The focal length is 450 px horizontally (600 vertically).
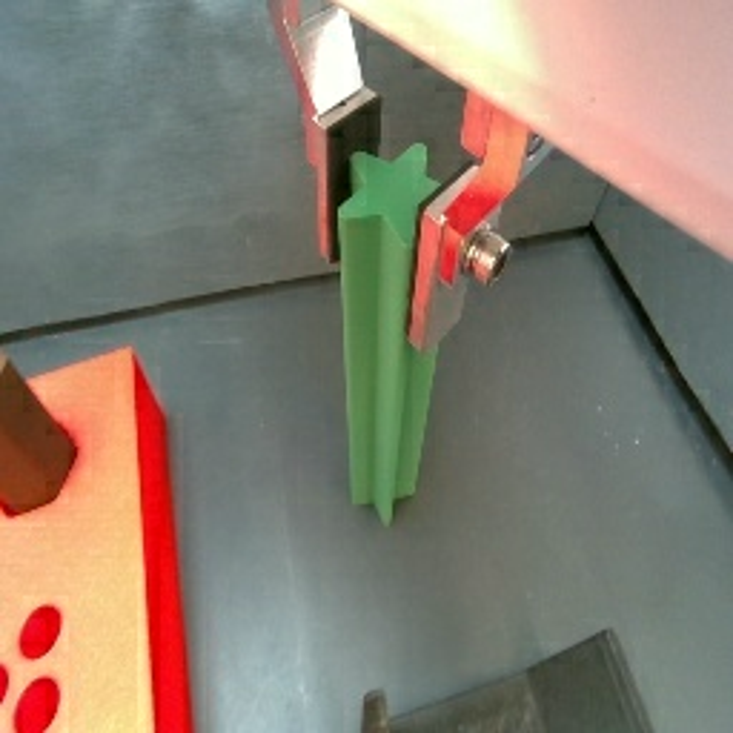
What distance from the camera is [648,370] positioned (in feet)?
0.936

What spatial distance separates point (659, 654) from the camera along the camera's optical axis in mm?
210

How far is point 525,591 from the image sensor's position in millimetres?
223

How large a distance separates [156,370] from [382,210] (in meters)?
0.210

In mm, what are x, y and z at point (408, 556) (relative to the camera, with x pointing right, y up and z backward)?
(26, -72, -231)

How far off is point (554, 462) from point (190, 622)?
0.204 metres

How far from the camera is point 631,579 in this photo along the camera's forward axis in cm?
22.5

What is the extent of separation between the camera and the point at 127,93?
10.96 inches

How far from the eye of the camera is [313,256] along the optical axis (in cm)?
31.1

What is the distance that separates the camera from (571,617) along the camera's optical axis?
0.713ft

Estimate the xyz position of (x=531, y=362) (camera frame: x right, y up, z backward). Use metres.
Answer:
(0.112, 0.004, -0.288)

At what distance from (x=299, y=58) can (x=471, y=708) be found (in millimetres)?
199

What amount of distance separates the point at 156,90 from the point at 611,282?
1.063 feet

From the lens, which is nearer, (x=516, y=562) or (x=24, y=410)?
(x=24, y=410)

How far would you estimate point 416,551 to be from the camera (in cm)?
23.2

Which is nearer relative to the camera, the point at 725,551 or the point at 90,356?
the point at 725,551

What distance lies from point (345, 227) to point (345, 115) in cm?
2.5

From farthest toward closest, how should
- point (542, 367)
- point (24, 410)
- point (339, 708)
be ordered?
point (542, 367) → point (339, 708) → point (24, 410)

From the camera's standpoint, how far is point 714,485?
0.249m

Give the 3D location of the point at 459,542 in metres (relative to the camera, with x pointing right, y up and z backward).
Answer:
(0.053, -0.068, -0.234)

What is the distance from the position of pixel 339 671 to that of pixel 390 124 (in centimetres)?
25.1

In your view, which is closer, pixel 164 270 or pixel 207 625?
pixel 207 625

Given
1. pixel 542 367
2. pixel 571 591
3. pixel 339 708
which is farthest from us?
pixel 542 367
